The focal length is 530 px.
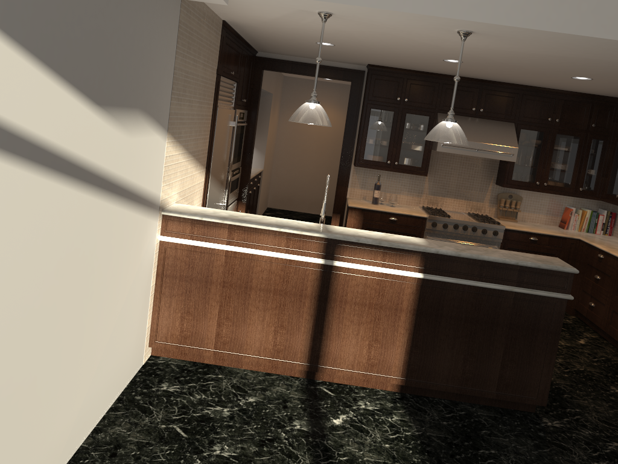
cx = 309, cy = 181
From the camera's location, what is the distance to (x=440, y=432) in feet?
11.1

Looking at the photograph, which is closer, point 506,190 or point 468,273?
point 468,273

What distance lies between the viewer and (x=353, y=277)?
367cm

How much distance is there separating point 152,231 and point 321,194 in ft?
23.4

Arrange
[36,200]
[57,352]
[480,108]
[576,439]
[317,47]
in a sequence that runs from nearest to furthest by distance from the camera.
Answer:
[36,200] < [57,352] < [576,439] < [317,47] < [480,108]

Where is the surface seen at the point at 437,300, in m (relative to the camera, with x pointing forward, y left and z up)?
(3.67, -0.88, -0.82)

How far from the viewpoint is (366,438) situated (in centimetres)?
321

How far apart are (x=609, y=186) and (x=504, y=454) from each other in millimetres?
4267

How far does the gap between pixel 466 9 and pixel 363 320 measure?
2168 millimetres

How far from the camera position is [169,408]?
3.24 meters

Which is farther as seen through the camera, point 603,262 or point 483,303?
point 603,262

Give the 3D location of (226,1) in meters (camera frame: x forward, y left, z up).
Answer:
(3.35, 0.52, 1.13)

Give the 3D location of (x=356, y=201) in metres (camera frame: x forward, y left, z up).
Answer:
(6.64, -0.59, -0.25)

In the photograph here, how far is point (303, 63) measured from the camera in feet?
22.2

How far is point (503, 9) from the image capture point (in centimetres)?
335

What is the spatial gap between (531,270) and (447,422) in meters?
1.16

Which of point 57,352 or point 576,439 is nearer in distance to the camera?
point 57,352

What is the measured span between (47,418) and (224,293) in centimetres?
150

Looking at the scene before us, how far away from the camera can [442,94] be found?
6447mm

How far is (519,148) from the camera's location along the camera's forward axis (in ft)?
21.3

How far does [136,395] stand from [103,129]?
1.77 m

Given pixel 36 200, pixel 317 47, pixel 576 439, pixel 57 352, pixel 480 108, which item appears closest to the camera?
pixel 36 200

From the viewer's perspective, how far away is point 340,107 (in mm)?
10313
